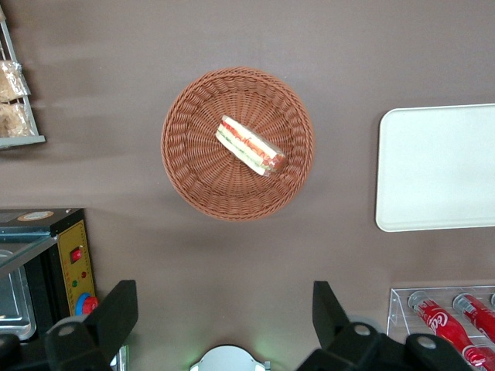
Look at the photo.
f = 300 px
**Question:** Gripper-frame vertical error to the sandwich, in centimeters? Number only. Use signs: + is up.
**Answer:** +6.7

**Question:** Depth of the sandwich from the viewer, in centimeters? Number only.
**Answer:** 52.5

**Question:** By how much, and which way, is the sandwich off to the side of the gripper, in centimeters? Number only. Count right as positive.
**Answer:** +1.7

